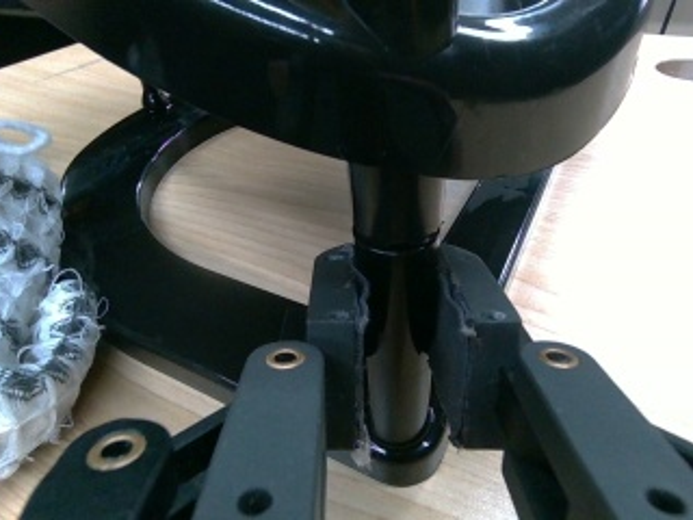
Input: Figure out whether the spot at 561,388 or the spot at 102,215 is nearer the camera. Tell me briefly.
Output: It's the spot at 561,388.
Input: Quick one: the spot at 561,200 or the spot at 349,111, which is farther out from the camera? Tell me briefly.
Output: The spot at 561,200 lies farther out.
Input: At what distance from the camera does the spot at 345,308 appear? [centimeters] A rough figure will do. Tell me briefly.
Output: 8 centimetres.
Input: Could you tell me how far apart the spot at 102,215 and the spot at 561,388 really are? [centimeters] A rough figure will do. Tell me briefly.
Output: The distance is about 21 centimetres.
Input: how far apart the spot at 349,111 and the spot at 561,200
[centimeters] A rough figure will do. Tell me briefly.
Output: It comes to 19 centimetres.
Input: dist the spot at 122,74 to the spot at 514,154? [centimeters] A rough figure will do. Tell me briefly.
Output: About 42 centimetres.
